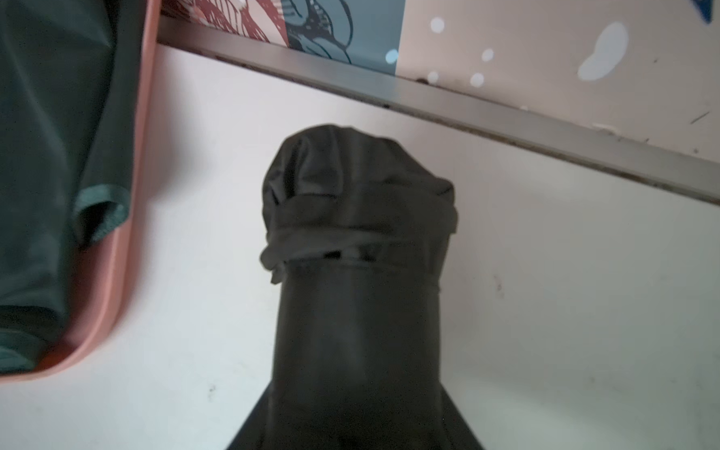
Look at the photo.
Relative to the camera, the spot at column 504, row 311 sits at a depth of 13.8 centimeters.
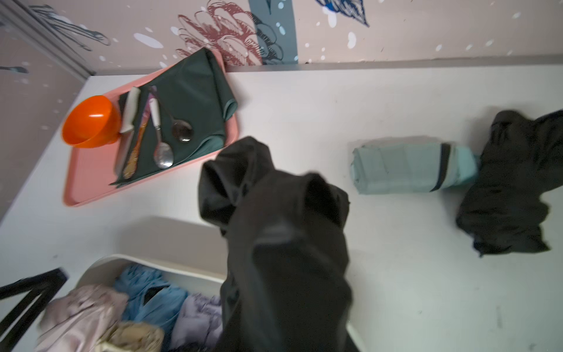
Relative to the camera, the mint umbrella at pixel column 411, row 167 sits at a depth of 27.5 centimeters.
